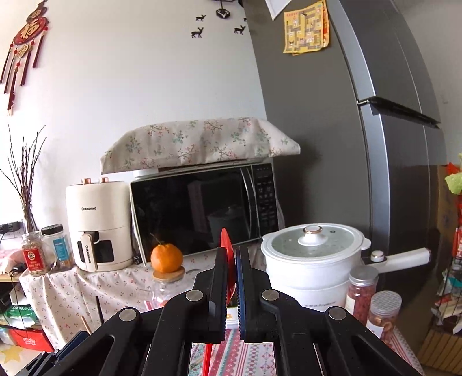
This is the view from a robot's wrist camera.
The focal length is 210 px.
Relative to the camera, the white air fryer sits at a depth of 573 millimetres.
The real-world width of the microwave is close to 264 millimetres.
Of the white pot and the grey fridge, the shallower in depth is the white pot.
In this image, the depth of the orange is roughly 484 millimetres.
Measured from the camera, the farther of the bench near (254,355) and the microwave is the microwave.
